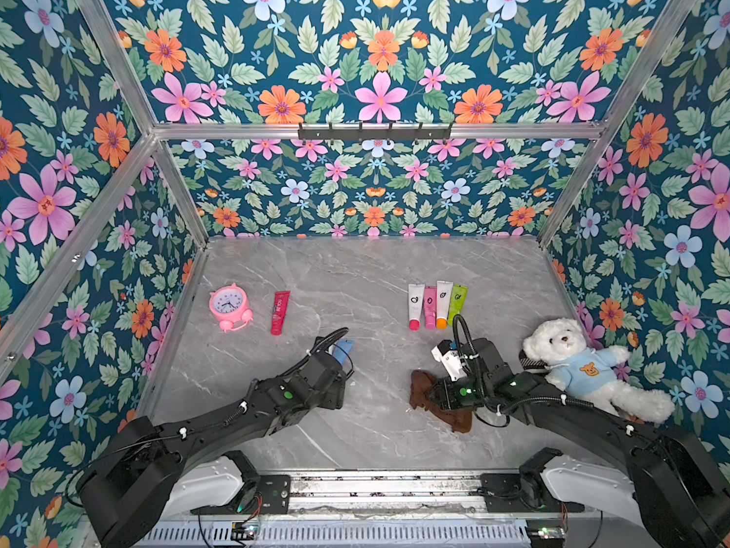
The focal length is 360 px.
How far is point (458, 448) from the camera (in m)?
0.811
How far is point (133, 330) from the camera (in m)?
0.902
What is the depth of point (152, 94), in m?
0.883
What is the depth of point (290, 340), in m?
0.983
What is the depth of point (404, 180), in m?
1.091
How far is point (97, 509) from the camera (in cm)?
41.7
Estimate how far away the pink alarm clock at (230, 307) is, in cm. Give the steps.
Edges: (213, 316), (248, 298)
Physical size ≈ 10.7 cm
Size in pixels = √((248 − 213)² + (316 − 298)²) = 39 px
Depth = focal length × physical size / size in pixels = 360 × 10.7 / 39 = 98.8 cm
